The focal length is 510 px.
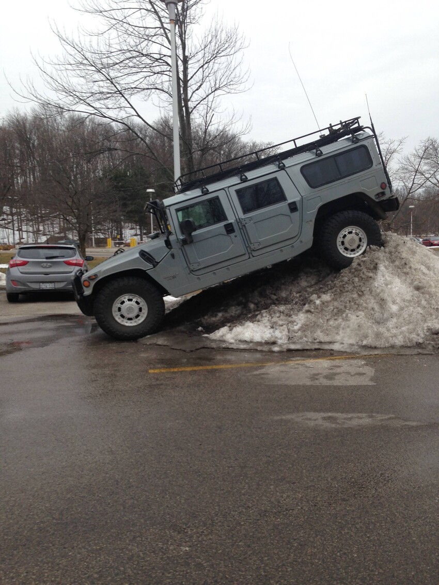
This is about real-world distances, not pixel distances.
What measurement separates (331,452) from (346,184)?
5265 mm

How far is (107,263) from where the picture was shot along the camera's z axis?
812 centimetres

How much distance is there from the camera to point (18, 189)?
3281 cm

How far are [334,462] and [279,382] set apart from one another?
2029 millimetres

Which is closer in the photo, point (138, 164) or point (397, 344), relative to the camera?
point (397, 344)

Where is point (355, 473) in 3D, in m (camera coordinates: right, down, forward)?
(0.93, 1.24, 3.49)

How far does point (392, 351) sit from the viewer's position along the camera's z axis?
22.2 feet

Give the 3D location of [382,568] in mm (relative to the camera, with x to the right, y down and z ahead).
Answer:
(810, 1366, 2516)

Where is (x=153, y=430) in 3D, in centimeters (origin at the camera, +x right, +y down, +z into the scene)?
(-56, 118, 436)

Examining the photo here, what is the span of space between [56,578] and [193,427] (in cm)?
204

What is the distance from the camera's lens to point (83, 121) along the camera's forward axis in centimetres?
1530

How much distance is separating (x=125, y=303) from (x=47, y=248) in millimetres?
5824

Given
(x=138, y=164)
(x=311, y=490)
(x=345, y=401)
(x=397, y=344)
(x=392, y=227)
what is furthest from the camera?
(x=138, y=164)

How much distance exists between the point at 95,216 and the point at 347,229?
760 inches

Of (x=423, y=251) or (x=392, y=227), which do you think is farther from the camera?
(x=392, y=227)

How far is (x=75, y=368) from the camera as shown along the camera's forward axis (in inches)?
255

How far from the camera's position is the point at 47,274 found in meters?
12.5

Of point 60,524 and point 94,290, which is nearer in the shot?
point 60,524

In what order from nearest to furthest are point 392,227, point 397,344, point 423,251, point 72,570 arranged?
point 72,570 < point 397,344 < point 423,251 < point 392,227

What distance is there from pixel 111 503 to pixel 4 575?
2.57 ft

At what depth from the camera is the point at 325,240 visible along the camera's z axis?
8102mm

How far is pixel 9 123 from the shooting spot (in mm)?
44250

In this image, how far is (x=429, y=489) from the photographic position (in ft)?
10.6
